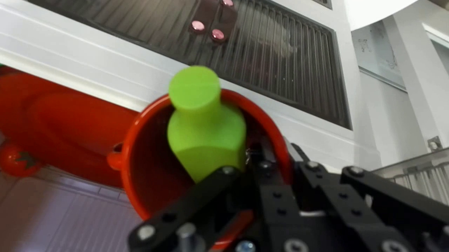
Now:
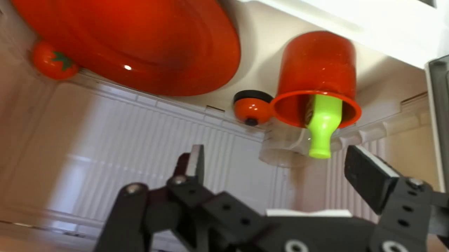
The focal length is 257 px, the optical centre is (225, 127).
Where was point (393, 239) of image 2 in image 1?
on the gripper
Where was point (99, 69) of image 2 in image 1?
[63, 166]
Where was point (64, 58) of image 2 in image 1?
[28, 157]
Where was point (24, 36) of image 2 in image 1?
out of view
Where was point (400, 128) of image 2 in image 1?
hidden
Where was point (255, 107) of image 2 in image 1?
hidden
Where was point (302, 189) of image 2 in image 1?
out of view
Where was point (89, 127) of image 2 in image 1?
[43, 224]
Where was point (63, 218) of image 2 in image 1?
out of view
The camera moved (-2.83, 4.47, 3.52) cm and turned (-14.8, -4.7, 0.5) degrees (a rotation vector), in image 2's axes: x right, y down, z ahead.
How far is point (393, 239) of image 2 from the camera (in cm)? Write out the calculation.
In image 1: it moves with the camera, so can't triangulate
Depth ~ 7.5 cm
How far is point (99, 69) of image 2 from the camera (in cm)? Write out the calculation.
In image 1: (63, 166)
Lens distortion: small
With the camera's turn undone = (63, 166) rotated by (14.8, 4.7, -0.5) degrees = (92, 100)
Disparity in y = 100 - 69 = 31 px
Pixels from centre = 100 - 127 = -27 px
Depth = (focal length * move down - pixels from centre * move ahead) / disparity = (257 * 4.47 - (-27) * 3.52) / 31 = (1148.79 - (-95.04)) / 31 = 1243.83 / 31 = 40.1 cm
